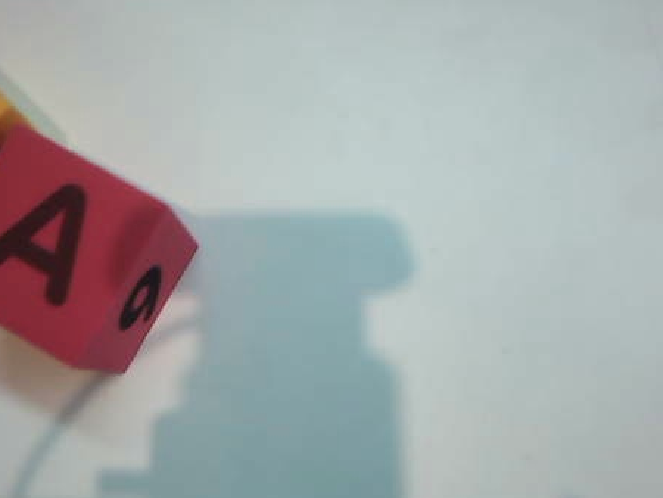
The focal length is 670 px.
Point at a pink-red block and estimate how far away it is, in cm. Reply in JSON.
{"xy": [64, 252], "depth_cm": 18.1}
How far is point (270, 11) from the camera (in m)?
0.238
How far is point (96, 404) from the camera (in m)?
0.227
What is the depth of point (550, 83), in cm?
22.7
